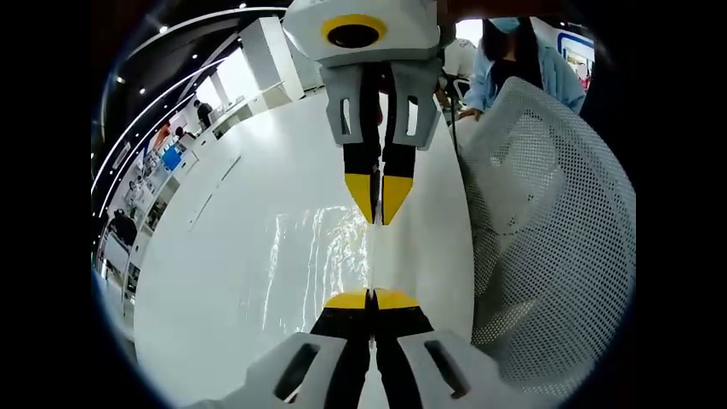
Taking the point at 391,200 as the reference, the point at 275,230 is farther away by 9.1 cm.
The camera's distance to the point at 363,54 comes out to 8.2 cm.
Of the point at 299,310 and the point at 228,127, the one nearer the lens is the point at 299,310.
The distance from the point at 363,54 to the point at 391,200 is 10.7 cm.
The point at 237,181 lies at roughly 35.3 cm from the camera.
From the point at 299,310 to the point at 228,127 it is 357.5 cm.
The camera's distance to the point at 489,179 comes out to 18.9 cm.
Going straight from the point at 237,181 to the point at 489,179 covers 50.4 cm.
